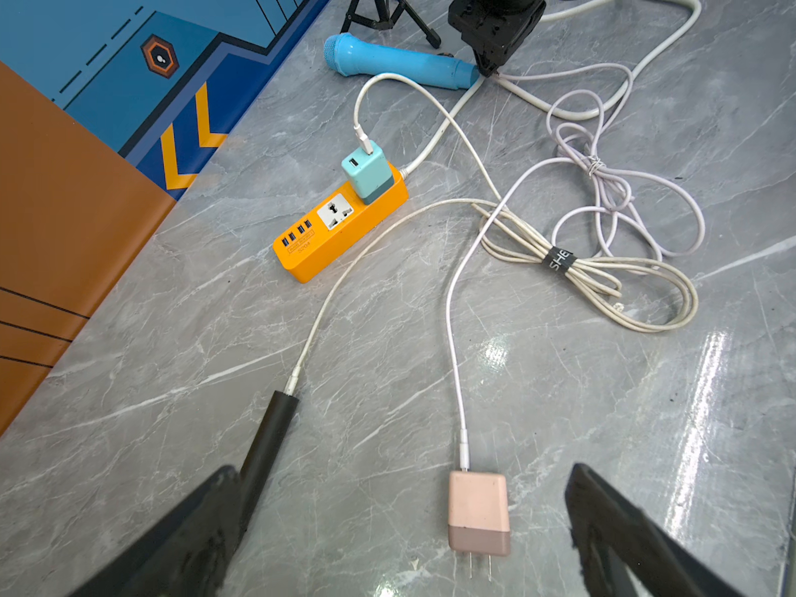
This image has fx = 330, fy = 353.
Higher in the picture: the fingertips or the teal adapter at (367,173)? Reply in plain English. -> In the picture, the teal adapter at (367,173) appears higher than the fingertips.
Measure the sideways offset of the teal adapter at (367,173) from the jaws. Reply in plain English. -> My estimate is 3.7 centimetres to the left.
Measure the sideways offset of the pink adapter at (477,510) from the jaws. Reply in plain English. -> My estimate is 5.0 centimetres to the right.
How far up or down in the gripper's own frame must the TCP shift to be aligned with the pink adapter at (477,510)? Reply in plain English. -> Shift 14.3 centimetres down.
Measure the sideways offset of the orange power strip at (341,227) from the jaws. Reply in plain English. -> My estimate is 6.9 centimetres to the left.
